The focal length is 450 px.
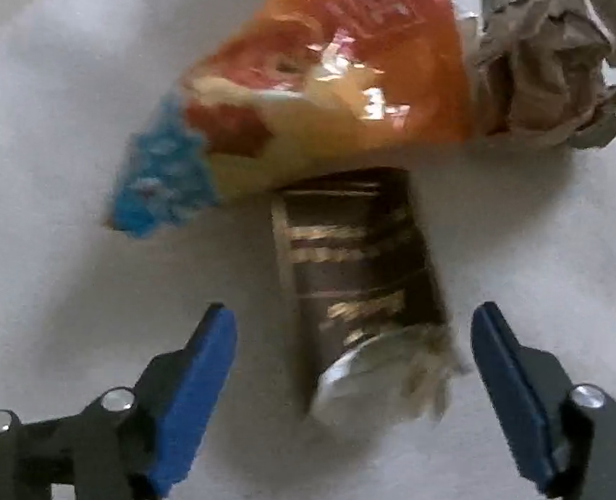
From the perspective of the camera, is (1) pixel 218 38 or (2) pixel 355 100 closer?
(2) pixel 355 100

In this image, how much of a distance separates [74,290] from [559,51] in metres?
0.214

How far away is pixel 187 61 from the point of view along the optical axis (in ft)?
0.658

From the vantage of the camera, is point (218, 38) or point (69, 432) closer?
point (69, 432)

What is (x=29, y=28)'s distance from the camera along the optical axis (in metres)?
0.239

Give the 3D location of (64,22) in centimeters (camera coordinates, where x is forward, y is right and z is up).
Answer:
(23.1, -16.5, 14.2)

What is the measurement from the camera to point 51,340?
0.174m

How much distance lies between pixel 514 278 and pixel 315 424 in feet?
0.292

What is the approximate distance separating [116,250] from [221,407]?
8.0cm

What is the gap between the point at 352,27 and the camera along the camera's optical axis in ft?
0.428

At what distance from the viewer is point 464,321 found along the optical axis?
15.0 cm

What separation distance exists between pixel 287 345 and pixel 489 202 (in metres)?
0.093

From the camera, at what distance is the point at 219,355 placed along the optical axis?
109 mm

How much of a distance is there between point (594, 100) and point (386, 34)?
3.04 inches

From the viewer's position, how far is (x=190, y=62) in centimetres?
20.0

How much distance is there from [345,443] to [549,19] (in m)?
0.161

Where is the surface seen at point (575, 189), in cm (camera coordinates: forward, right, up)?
(15.4, 10.7, 2.2)

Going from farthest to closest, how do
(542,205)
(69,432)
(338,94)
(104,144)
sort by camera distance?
(104,144)
(542,205)
(338,94)
(69,432)

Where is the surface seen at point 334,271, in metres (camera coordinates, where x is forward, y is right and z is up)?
(0.141, 0.008, -0.007)

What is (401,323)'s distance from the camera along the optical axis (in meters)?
0.134

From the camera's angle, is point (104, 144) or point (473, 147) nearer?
point (473, 147)

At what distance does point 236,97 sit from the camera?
4.94 inches

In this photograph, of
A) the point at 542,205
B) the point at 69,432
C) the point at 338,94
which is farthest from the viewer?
the point at 542,205
